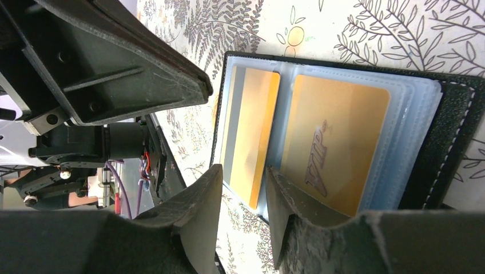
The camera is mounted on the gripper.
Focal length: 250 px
Q: Which of the gripper's sides, left or right, faces away from the wallet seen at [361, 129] from the wrist camera's view?
Options: left | right
A: left
Q: Is the wallet's pixel x-coordinate greater than half the image width?
Options: no | yes
A: yes
Q: Dragging the card holder seen at [426, 185] to the left in the image: toward the centre or away from the centre?
Options: away from the centre | toward the centre
A: toward the centre
Q: If the gold card seen at [339, 108] slid straight away from the gripper, which way would it move across this image, left or right?
Options: right | left
A: right
